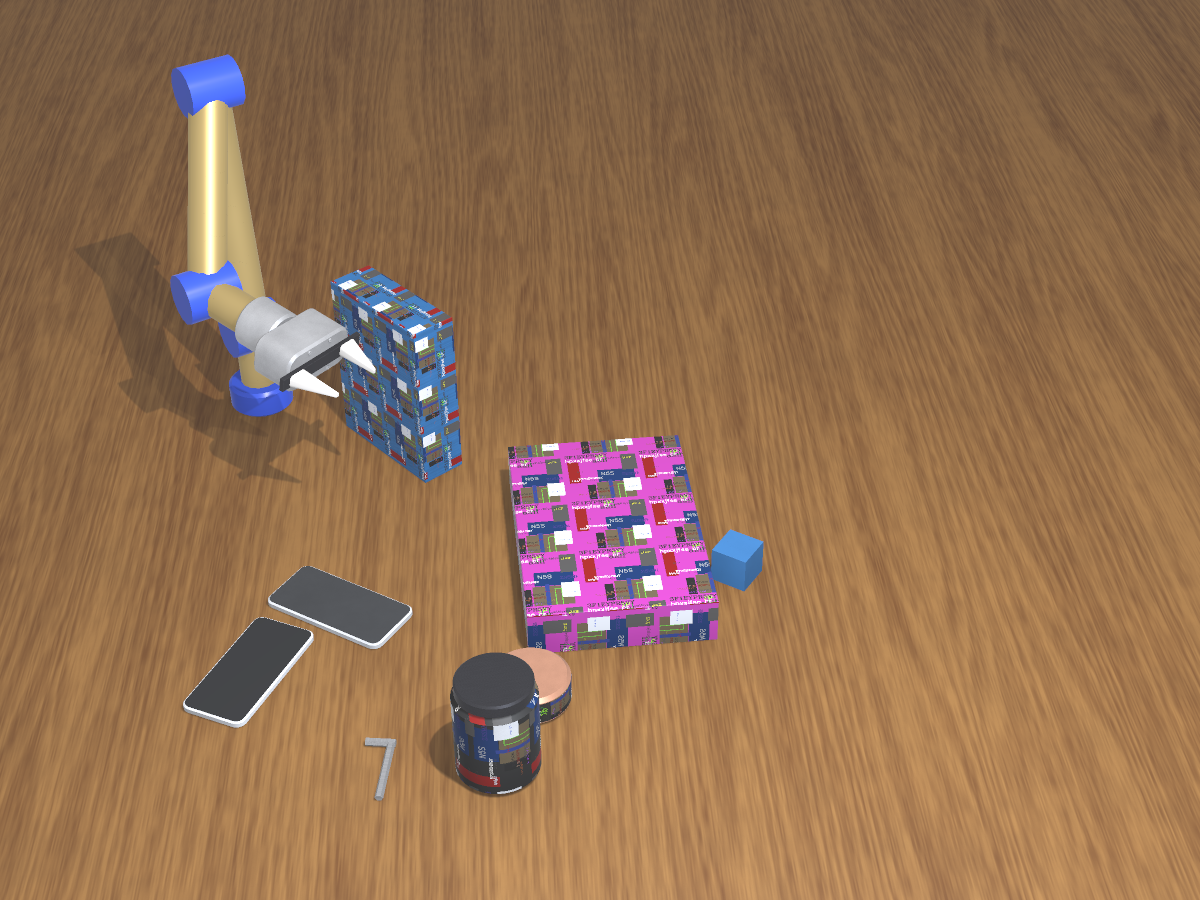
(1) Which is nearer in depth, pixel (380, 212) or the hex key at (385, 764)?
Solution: The hex key at (385, 764)
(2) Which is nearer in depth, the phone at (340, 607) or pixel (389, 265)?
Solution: The phone at (340, 607)
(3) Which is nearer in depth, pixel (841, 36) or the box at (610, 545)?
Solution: The box at (610, 545)
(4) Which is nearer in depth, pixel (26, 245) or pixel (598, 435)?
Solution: Pixel (598, 435)
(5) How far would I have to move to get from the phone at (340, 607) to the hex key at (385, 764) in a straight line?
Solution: Roughly 0.24 m
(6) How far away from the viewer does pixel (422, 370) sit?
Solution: Roughly 2.07 m
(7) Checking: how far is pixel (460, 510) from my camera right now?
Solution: Roughly 2.11 m
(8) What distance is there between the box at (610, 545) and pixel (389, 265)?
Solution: Roughly 0.77 m
